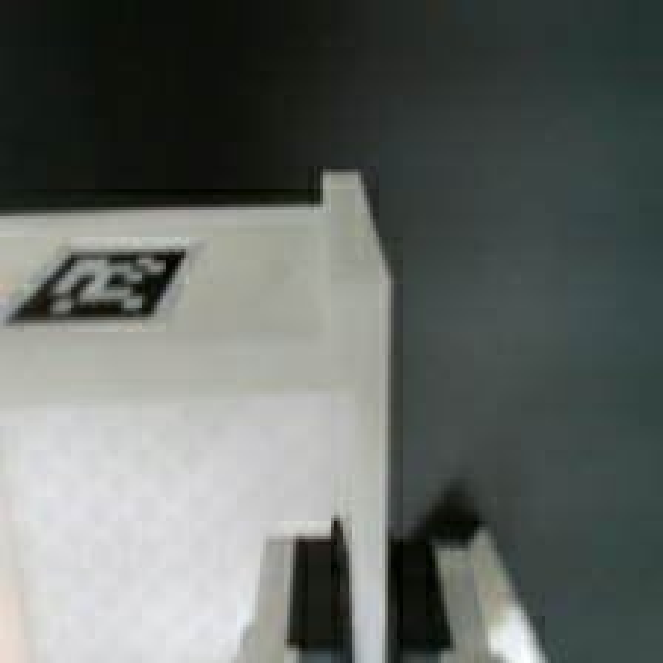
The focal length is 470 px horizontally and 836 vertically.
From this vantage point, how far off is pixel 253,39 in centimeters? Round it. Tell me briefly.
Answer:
14 cm.
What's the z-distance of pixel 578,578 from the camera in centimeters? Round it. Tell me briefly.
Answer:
Estimated at 20 cm.
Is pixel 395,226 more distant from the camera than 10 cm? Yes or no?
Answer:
yes
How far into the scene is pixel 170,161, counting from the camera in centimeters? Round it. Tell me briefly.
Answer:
15 cm, roughly.
